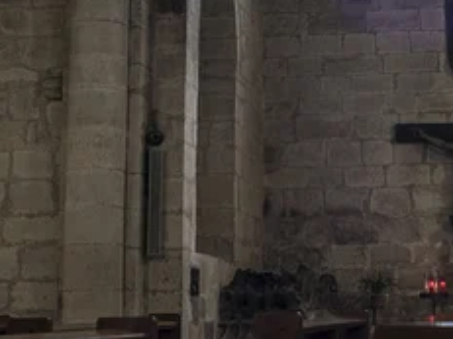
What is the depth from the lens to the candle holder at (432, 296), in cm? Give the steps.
Edge pixels: (432, 276), (432, 322)
True size across the view ~ 38.3 cm
Size in pixels = 322 - 276 = 46 px
Focal length ~ 1710 px
Depth = focal length * true size / size in pixels = 1710 * 38.3 / 46 = 1423.8 cm
